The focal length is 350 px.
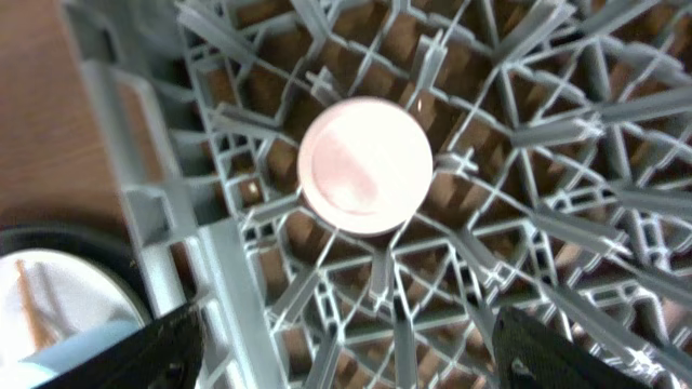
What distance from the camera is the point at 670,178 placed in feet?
0.703

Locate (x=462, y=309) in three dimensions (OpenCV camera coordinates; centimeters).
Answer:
(8.3, 8.1, 24.4)

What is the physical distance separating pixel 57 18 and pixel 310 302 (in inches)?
12.16

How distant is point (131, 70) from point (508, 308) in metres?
0.214

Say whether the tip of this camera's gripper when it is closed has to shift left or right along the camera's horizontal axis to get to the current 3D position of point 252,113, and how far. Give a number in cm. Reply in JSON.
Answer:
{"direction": "left", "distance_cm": 5.2}

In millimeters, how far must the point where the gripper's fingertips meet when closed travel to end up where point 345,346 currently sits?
177

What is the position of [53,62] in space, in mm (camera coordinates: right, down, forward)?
(-242, -110, 290)

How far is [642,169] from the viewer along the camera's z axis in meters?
0.215

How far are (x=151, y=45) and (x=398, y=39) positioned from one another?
0.160 metres

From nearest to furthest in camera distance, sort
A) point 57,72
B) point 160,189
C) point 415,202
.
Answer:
point 415,202, point 160,189, point 57,72

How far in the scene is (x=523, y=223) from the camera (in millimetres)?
226

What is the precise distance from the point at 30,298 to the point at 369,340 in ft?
0.954

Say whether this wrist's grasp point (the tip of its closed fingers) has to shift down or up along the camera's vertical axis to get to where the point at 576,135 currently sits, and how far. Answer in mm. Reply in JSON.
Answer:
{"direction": "up", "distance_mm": 60}

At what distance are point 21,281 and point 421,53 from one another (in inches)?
14.31

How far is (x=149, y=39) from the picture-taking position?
0.714ft

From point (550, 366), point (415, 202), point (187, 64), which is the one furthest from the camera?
point (187, 64)

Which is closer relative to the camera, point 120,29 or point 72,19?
point 72,19

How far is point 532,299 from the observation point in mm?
231

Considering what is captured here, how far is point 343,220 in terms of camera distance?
15.3 cm

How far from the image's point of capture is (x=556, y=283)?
0.745 ft

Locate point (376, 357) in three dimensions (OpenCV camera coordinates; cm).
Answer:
(2.5, 12.1, 25.8)

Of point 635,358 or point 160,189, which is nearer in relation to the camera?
point 635,358

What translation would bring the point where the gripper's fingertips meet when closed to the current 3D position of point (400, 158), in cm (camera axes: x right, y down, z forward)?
(2.4, -5.0, 5.2)

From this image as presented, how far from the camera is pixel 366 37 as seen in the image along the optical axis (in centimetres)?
24.2

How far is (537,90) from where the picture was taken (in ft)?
0.742

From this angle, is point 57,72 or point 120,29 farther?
point 57,72

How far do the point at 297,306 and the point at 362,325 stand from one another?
76 mm
